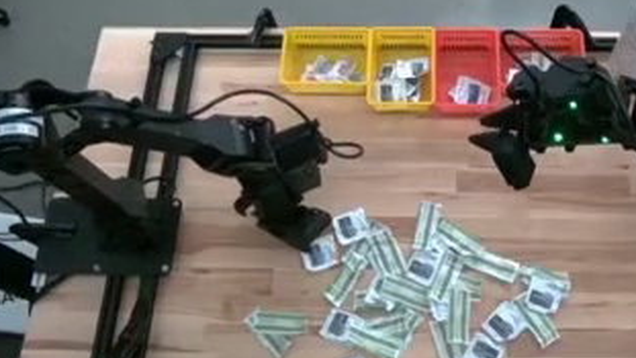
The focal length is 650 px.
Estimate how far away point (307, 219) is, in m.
0.933
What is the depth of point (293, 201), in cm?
97.3
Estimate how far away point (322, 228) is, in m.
0.932
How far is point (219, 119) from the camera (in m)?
0.840
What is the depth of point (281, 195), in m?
0.947
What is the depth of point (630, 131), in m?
0.757
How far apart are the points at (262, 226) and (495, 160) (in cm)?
39.8
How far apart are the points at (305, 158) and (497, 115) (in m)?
0.276
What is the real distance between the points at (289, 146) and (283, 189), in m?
0.085
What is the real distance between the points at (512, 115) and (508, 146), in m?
0.112
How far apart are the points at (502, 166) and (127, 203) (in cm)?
51.5
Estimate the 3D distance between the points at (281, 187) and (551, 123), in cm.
39.5
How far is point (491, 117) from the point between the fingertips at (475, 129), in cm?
2.9
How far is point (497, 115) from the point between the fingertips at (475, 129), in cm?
3.8
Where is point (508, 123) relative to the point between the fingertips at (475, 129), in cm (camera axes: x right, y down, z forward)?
4.6, -0.9, -0.4
